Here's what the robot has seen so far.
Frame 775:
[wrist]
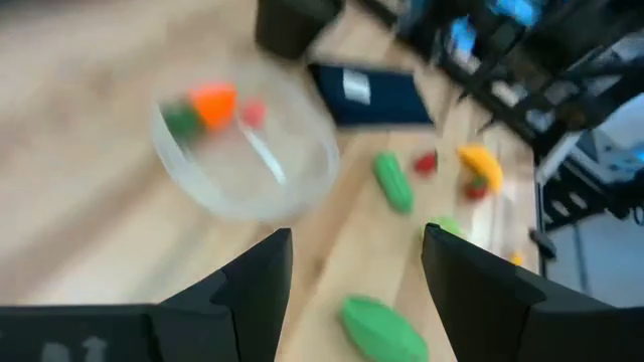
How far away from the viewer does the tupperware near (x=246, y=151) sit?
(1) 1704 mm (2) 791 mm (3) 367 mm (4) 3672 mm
(3) 367 mm
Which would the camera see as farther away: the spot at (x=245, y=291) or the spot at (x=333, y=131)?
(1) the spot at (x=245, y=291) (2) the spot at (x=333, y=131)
(2) the spot at (x=333, y=131)
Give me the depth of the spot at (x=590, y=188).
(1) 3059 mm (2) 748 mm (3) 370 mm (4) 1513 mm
(2) 748 mm
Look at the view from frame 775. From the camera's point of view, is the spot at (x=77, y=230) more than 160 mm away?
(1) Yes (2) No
(1) Yes
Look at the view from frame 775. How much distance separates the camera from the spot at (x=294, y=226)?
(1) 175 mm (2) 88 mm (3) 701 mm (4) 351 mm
(4) 351 mm
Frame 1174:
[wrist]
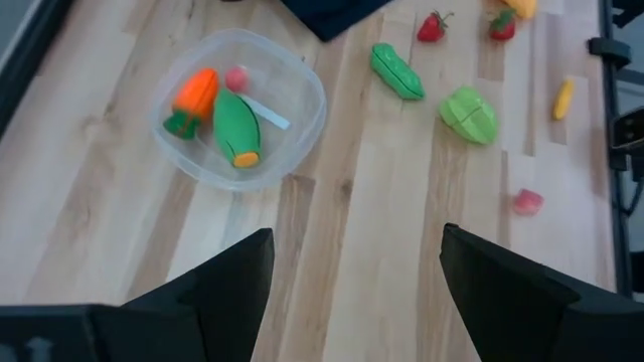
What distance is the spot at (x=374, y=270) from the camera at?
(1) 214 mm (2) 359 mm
(2) 359 mm
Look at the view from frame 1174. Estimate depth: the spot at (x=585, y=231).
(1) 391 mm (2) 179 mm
(1) 391 mm
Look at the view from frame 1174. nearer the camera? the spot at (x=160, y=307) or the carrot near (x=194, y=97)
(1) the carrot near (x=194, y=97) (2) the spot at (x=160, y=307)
(2) the spot at (x=160, y=307)
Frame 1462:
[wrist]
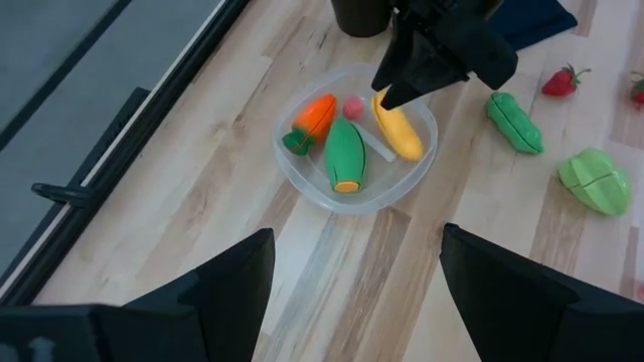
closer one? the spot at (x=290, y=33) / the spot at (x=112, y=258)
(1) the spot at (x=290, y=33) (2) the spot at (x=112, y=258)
(2) the spot at (x=112, y=258)
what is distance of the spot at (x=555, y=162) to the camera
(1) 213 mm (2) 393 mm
(2) 393 mm
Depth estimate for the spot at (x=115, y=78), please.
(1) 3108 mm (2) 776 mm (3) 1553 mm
(3) 1553 mm
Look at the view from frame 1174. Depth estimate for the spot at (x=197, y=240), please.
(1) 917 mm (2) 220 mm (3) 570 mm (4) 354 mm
(4) 354 mm
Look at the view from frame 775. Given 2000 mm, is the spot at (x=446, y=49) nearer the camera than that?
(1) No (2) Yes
(2) Yes
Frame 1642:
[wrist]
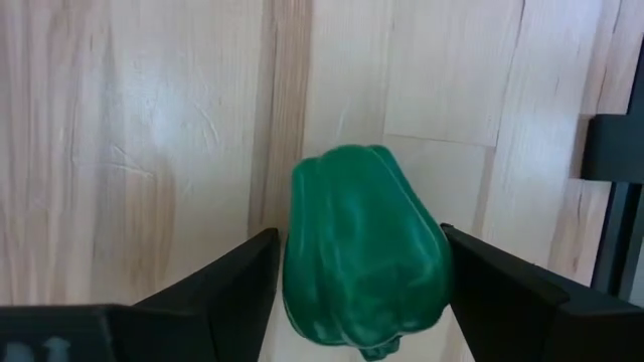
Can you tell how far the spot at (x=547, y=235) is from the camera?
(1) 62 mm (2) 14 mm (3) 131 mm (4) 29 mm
(3) 131 mm
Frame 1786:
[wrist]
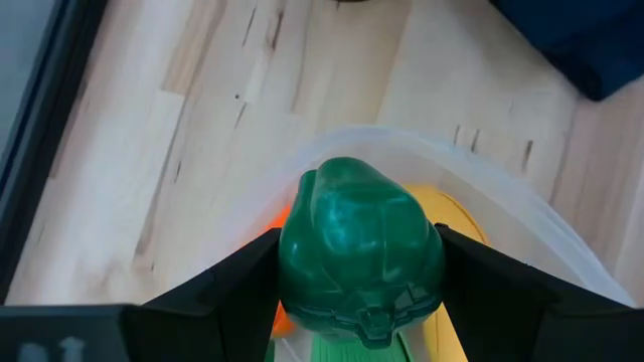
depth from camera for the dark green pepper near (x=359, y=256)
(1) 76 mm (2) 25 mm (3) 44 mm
(1) 76 mm
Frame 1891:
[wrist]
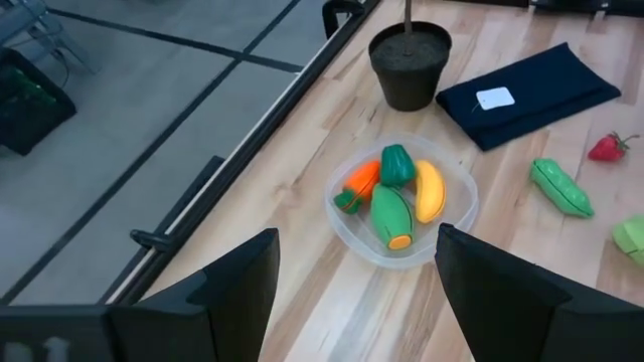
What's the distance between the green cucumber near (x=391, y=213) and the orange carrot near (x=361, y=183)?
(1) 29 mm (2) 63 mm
(2) 63 mm
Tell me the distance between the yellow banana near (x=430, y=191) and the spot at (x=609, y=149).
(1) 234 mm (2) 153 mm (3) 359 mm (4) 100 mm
(1) 234 mm
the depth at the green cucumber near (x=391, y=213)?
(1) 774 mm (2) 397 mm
(2) 397 mm
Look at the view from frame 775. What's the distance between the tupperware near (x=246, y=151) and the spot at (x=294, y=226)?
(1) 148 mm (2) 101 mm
(2) 101 mm
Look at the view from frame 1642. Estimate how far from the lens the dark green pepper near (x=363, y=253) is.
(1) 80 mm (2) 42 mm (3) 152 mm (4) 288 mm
(1) 80 mm
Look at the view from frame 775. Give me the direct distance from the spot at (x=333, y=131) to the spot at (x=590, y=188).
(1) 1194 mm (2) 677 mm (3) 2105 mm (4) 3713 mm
(2) 677 mm
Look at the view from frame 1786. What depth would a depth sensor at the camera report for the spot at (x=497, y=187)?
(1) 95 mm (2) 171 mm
(2) 171 mm
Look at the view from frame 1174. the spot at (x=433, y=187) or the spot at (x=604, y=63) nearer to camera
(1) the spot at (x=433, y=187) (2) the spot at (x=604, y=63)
(1) the spot at (x=433, y=187)
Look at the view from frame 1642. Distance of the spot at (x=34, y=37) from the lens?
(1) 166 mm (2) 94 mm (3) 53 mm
(2) 94 mm
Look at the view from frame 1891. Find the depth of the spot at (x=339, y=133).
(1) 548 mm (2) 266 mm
(1) 548 mm
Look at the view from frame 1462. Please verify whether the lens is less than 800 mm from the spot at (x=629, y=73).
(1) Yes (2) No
(1) Yes
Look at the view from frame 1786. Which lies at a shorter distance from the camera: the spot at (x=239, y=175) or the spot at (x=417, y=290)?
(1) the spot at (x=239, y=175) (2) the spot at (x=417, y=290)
(2) the spot at (x=417, y=290)
